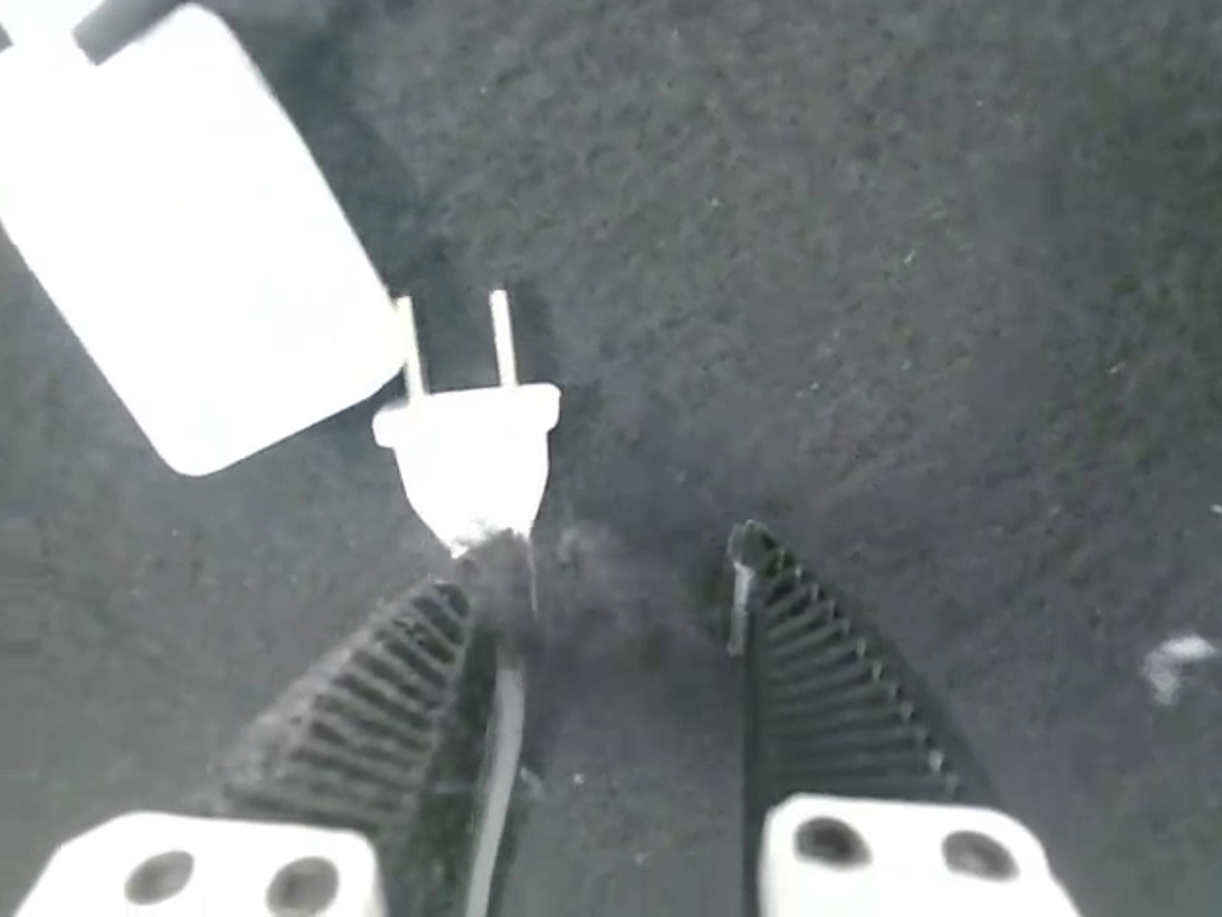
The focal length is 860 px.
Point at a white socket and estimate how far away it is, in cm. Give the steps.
Pixel: (193, 251)
Endpoints: (44, 289), (294, 128)
Span in pixels = sqrt((294 - 44)^2 + (289 - 128)^2) = 297 px
Real span ≈ 3.6 cm
Depth = focal length * real span / span in pixels = 860 * 3.6 / 297 = 10.4 cm
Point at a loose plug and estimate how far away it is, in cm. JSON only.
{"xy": [468, 461], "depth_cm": 12.2}
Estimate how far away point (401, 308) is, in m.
0.12
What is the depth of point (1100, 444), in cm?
13.1
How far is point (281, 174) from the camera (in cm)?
10.5
